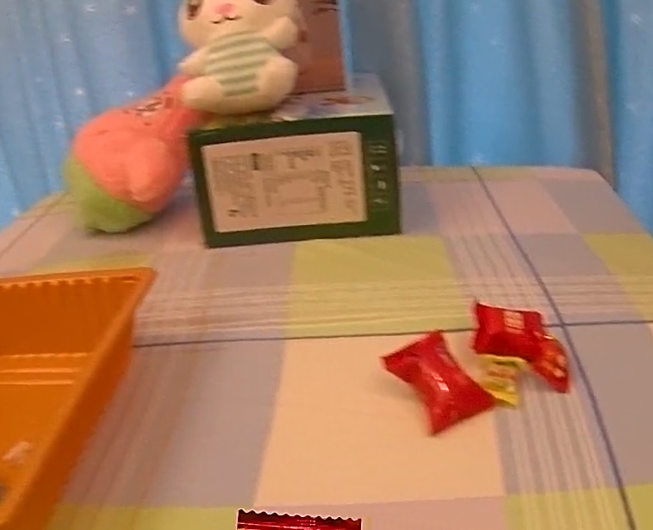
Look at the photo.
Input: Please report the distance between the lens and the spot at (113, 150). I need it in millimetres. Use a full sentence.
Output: Seen from the camera, the spot at (113, 150) lies at a depth of 709 millimetres.
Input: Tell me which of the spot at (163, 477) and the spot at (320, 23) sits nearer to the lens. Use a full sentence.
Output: Of the spot at (163, 477) and the spot at (320, 23), the shallower in depth is the spot at (163, 477).
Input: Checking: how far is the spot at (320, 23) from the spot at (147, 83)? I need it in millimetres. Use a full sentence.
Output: The actual distance between the spot at (320, 23) and the spot at (147, 83) is close to 440 millimetres.
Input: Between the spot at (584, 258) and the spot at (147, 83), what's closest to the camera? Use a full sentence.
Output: Comparing the spot at (584, 258) with the spot at (147, 83), the nearer to the camera is the spot at (584, 258).
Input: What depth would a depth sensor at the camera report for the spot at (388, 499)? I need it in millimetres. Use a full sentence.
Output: The spot at (388, 499) is at a depth of 354 millimetres.
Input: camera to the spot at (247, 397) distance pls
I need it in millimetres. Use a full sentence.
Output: The spot at (247, 397) appears at a camera distance of 450 millimetres.
